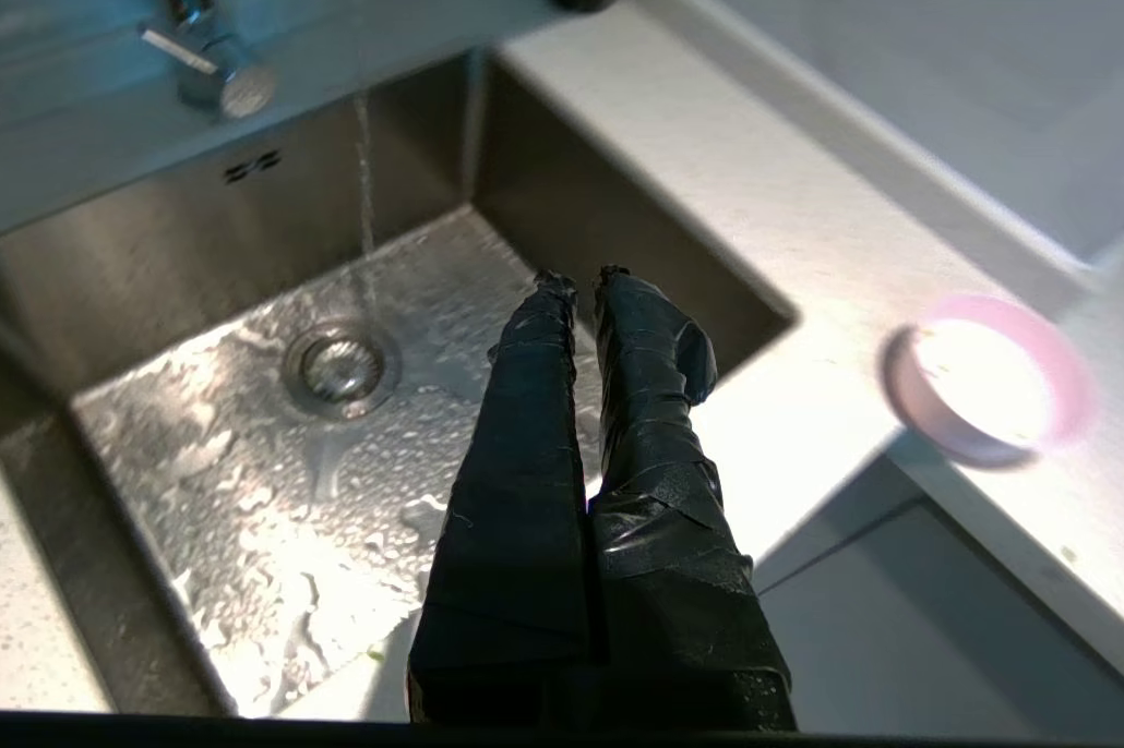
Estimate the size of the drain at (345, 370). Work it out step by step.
True span: about 11.0 cm
Opposite edges: (285, 370), (398, 370)
Span in pixels = 398 - 285 = 113 px
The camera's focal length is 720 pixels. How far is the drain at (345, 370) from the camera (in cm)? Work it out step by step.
Depth = focal length * true span / span in pixels = 720 * 11.0 / 113 = 70.1 cm
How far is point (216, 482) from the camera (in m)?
0.633
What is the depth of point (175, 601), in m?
0.576
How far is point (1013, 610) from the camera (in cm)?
51.1
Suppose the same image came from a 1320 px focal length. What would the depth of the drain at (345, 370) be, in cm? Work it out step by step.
Depth = focal length * true span / span in pixels = 1320 * 11.0 / 113 = 128.5 cm
